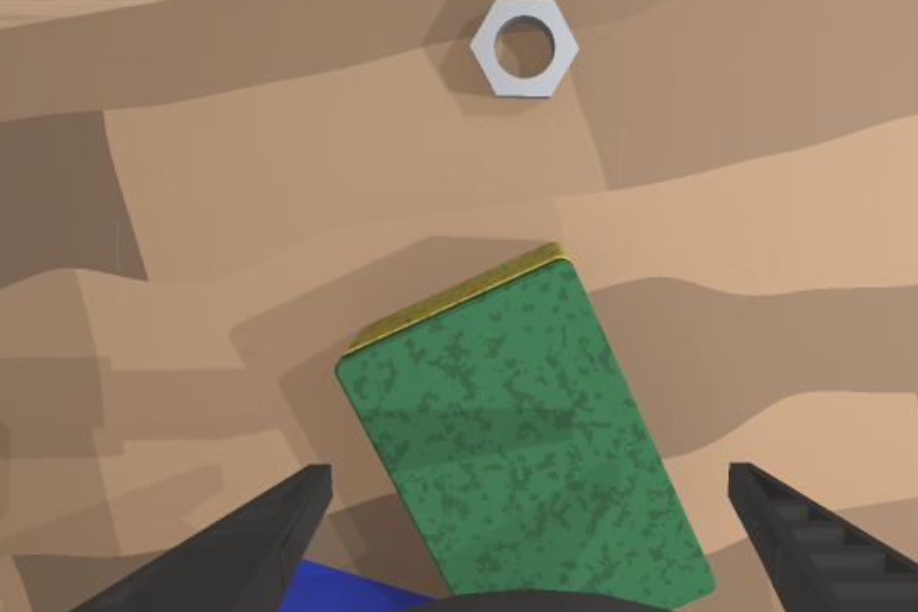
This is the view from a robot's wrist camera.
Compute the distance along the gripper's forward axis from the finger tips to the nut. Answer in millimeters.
about 56mm

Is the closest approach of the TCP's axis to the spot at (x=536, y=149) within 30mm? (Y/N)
N

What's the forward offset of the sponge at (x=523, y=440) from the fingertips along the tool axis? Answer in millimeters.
about 31mm

